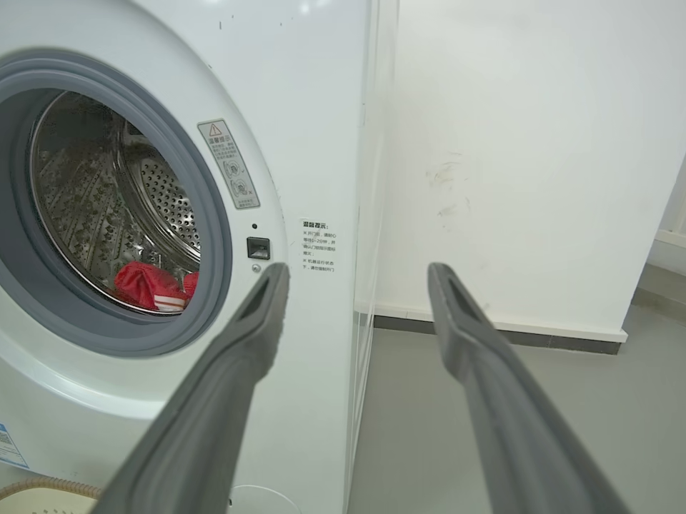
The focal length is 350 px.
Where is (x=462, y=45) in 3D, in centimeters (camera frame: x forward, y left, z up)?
(75.0, -26.1, 46.4)

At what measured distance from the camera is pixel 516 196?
0.85 meters

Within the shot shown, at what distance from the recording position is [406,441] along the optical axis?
706mm

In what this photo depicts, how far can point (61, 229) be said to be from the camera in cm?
52.4

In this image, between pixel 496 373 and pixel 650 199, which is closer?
pixel 496 373

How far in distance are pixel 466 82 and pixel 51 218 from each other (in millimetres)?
824

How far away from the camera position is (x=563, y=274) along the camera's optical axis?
35.05 inches

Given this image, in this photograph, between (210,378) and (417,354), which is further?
(417,354)

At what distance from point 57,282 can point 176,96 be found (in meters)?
0.36

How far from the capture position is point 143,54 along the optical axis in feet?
0.97

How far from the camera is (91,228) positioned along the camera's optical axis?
56.7cm

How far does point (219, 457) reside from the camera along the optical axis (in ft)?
0.21

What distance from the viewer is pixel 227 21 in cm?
26.0

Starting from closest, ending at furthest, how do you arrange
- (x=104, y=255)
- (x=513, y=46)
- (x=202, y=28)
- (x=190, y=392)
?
1. (x=190, y=392)
2. (x=202, y=28)
3. (x=104, y=255)
4. (x=513, y=46)

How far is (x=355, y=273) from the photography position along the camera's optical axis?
327 millimetres

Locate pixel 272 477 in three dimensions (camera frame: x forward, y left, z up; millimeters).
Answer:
(466, 93, -291)

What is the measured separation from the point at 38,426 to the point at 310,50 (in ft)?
2.13

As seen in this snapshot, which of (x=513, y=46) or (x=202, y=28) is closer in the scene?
(x=202, y=28)

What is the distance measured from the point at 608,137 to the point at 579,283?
36.4cm

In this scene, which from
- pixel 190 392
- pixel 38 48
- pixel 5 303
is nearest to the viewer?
pixel 190 392

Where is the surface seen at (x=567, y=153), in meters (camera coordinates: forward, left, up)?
(0.787, -0.517, 0.240)

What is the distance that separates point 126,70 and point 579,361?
1128mm

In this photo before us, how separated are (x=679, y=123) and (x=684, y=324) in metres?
0.75
